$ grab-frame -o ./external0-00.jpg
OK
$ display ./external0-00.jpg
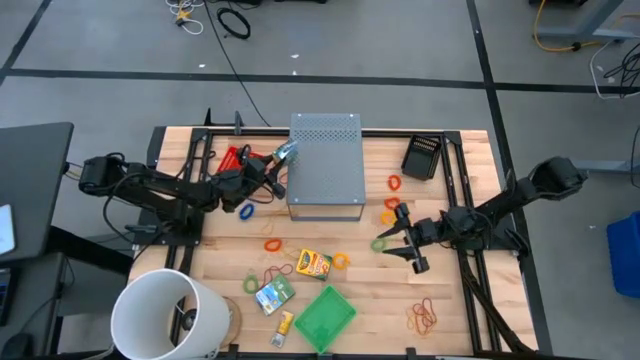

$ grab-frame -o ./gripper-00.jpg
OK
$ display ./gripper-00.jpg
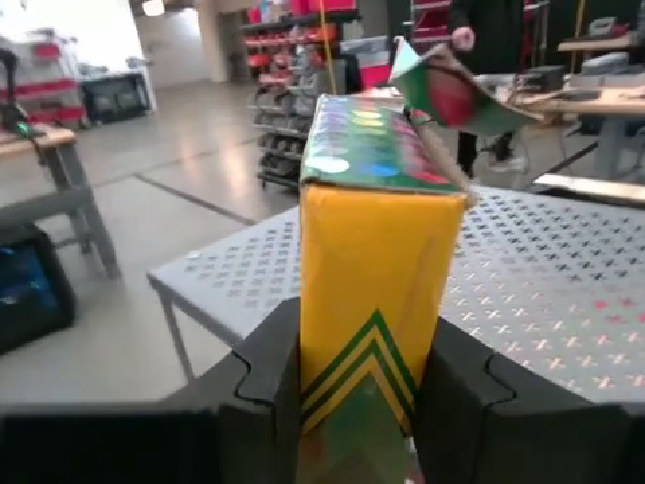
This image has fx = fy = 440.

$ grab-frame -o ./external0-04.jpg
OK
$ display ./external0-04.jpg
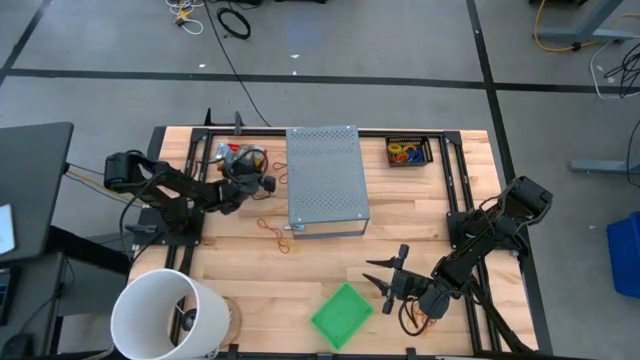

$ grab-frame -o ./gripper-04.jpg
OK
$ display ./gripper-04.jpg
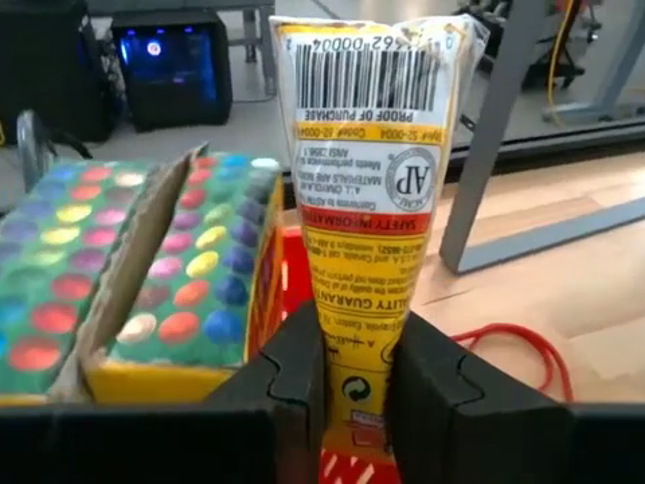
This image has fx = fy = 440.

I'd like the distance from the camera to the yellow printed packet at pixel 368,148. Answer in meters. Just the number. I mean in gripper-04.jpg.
0.07
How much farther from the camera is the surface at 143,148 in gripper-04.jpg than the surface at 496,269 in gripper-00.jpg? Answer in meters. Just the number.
1.68
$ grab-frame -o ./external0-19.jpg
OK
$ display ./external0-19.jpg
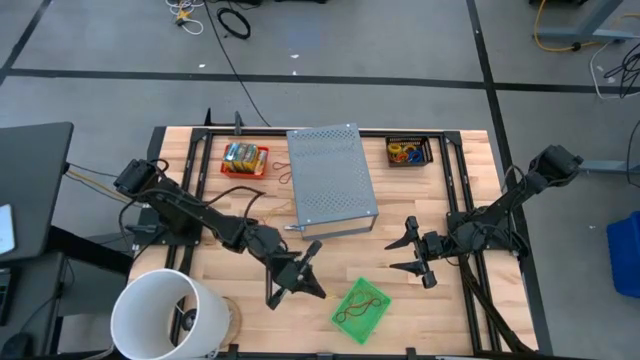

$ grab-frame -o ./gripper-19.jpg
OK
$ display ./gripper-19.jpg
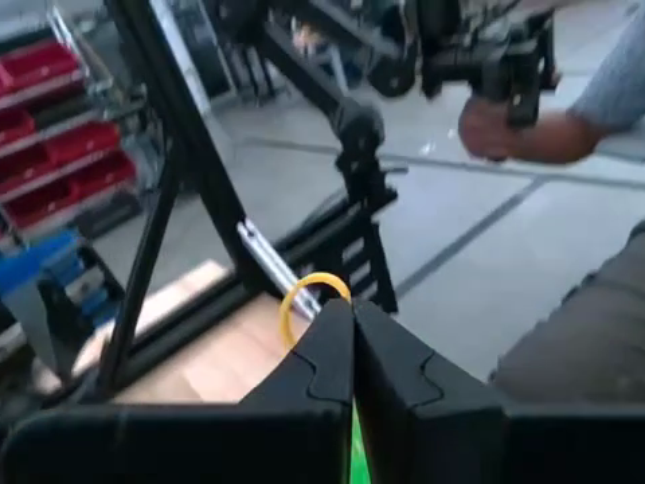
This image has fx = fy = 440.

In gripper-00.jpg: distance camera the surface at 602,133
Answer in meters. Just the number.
1.90
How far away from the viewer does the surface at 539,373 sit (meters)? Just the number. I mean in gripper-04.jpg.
0.18
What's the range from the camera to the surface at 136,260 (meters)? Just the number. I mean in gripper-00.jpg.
2.62
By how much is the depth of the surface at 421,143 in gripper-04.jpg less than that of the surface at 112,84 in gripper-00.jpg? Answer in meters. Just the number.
5.47
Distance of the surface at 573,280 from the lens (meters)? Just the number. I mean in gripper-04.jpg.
0.22
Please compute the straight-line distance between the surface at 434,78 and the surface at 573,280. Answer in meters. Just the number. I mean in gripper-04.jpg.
0.19
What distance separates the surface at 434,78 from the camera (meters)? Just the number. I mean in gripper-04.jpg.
0.07
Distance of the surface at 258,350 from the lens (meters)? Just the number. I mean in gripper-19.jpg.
0.51
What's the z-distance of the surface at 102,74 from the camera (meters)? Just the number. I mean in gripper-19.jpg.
3.52
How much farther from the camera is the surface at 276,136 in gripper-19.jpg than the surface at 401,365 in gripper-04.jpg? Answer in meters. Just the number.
4.33
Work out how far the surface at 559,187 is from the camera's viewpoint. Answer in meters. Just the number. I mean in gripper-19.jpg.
2.16
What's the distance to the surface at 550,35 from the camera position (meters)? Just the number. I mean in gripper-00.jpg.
4.01
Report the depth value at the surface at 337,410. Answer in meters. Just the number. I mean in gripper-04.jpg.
0.09
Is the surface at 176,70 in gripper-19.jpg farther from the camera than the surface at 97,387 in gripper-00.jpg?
no
